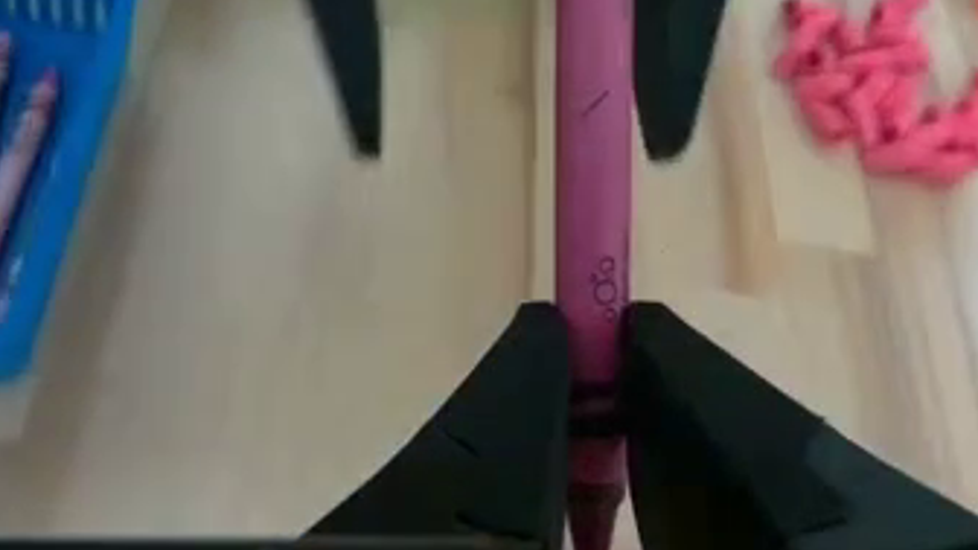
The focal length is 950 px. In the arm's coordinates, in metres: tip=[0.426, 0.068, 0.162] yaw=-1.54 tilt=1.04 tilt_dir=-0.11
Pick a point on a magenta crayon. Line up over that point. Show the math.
Magenta crayon: pixel (595, 117)
Going straight down, the gripper lands at: (608, 337)
Gap right in the picture: about -0.008 m
Gap up in the picture: about 0.012 m
Picture right, in the arm's axes = (cos(yaw), sin(yaw)) = (cos(-1.54), sin(-1.54)) = (0.031, -1.000)
Picture up, in the arm's axes = (-sin(yaw), cos(yaw)) = (1.000, 0.031)
Move = gap right * picture right + gap up * picture up = -0.008 * (0.031, -1.000) + 0.012 * (1.000, 0.031) = (0.012, 0.008) m
New position = tip + move = (0.426, 0.068) + (0.012, 0.008) = (0.438, 0.076) m
Length of the move = sqrt(0.012^2 + 0.008^2) = 0.014 m
Lined up before moving (within 0.02 m)? 0.014 < 0.02, so yes
